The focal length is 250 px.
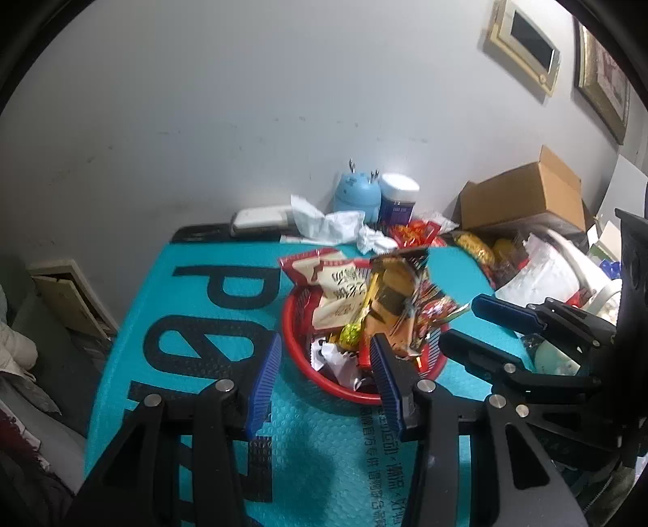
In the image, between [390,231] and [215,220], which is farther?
[215,220]

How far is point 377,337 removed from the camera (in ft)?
0.372

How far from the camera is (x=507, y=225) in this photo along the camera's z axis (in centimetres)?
38.1

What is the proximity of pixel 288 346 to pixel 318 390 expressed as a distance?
0.068 m

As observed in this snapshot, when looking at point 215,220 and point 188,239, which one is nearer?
point 188,239

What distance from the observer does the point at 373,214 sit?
419 mm

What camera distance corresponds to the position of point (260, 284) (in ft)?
1.120

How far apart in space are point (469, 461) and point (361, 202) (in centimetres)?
40.5

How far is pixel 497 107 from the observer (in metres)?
0.337

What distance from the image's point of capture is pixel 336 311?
0.223 metres

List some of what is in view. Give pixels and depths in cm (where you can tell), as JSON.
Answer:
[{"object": "cardboard box", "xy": [523, 194], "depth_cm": 30.9}, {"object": "blue deer-shaped gadget", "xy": [357, 194], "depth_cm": 39.7}, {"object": "white-and-red bag", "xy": [340, 283], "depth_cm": 22.4}, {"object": "white bag", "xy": [543, 275]}, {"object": "white-lidded jar", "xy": [399, 198], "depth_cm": 41.6}, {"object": "teal mat", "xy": [203, 304], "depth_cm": 30.5}]

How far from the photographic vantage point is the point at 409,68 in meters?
0.301

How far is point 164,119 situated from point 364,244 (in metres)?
0.421

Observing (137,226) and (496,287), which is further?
(137,226)

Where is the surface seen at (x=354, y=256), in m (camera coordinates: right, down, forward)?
(0.051, -0.029, 0.394)

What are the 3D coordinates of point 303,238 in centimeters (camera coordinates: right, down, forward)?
(-3.2, -6.0, 42.6)

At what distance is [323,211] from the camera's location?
488 mm

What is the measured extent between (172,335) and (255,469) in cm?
18.8
